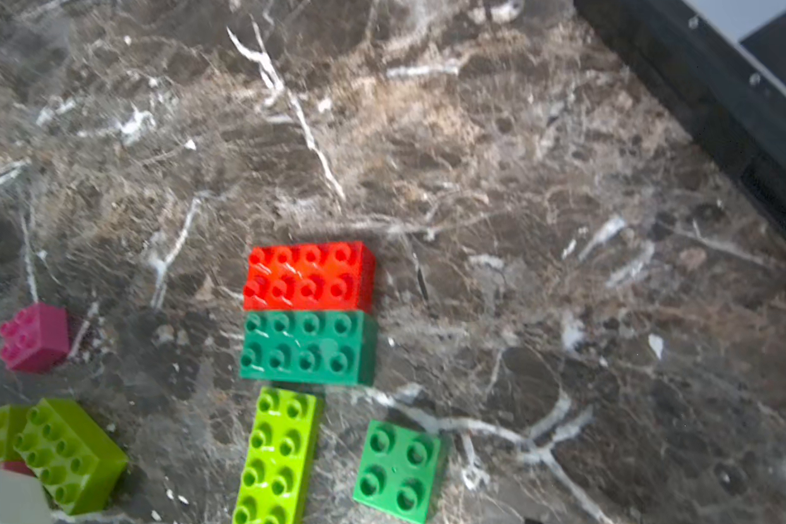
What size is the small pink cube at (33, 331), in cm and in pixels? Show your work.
Real size: about 4.2 cm
Opposite edges: (33, 304), (35, 372)
Apparent size = sqrt((35 - 33)^2 + (372 - 304)^2) = 68 px
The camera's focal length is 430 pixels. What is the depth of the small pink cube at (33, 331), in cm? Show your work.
Distance from the camera = focal length * real size / apparent size = 430 * 4.2 / 68 = 26.6 cm
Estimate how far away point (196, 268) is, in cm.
26.1
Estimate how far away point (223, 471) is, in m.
0.222
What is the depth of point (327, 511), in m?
0.198
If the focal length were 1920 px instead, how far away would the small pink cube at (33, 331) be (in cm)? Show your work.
Distance from the camera = focal length * real size / apparent size = 1920 * 4.2 / 68 = 118.6 cm
